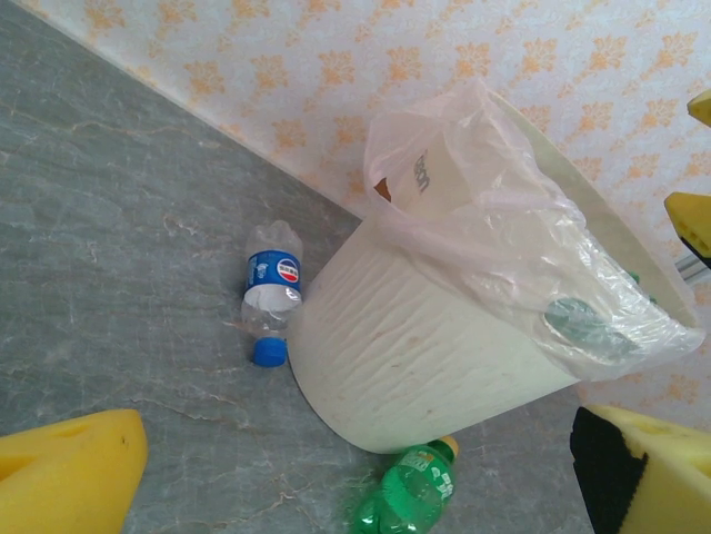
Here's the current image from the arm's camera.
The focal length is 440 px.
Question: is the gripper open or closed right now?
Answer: it's open

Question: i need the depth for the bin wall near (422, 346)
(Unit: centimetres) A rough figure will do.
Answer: ~34 cm

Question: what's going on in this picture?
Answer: a pale bin with a plastic bag liner stands by a flower-patterned wall, with two plastic bottles on the grey floor and yellow gripper fingers at the edges.

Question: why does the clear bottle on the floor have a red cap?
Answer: it doesn't, the cap is blue

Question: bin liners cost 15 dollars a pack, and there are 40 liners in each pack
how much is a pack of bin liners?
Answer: a pack costs 15 dollars.

